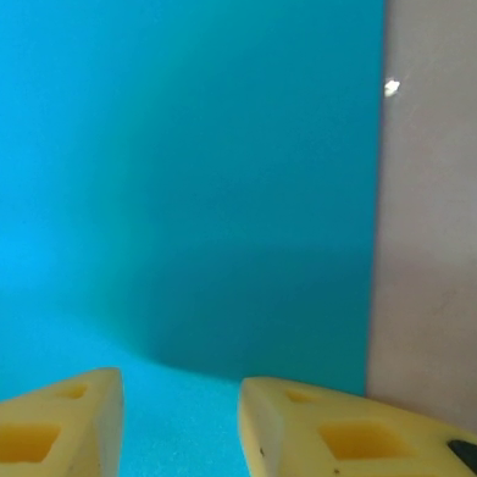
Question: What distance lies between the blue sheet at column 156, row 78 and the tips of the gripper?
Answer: 0.059 m away.

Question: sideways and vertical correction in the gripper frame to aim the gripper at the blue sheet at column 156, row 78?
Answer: It's 0.006 m to the left and 0.057 m up in the gripper's frame.

